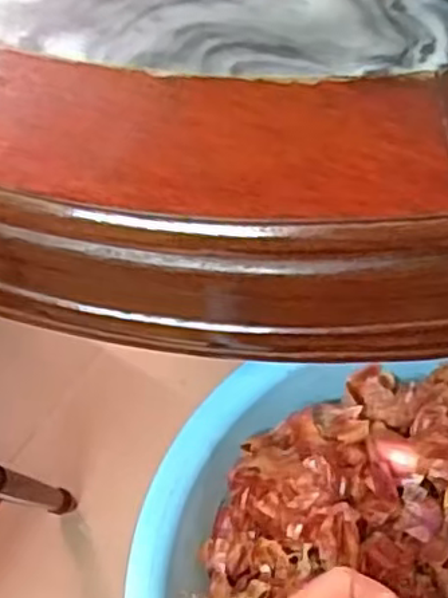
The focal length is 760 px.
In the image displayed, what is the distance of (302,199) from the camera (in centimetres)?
34.7

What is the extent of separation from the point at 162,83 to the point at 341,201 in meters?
0.107

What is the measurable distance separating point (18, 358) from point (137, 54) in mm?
1001

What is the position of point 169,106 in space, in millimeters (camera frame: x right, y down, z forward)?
(-24, -88, 375)

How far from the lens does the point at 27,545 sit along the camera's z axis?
1.049 meters

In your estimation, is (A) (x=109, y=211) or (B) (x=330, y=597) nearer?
(B) (x=330, y=597)

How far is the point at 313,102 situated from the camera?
367 millimetres

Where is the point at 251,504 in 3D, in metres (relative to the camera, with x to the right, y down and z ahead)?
(0.016, 0.120, 0.431)

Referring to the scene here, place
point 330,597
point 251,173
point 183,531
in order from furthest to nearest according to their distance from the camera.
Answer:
point 183,531, point 251,173, point 330,597

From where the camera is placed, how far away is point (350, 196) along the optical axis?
1.121 feet

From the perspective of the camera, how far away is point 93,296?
443 millimetres

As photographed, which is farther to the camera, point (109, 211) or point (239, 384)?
point (239, 384)

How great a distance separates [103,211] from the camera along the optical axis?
357mm

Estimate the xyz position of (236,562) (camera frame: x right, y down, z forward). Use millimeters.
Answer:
(7, 159, 442)

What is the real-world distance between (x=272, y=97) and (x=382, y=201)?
77 mm

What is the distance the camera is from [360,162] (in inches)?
13.80

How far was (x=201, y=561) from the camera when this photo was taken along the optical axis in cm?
43.8

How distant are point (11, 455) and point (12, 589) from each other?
0.193 m

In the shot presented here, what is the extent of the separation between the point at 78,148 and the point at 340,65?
128 millimetres

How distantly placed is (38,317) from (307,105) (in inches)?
7.99

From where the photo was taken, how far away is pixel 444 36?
375mm

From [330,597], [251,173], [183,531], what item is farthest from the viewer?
[183,531]
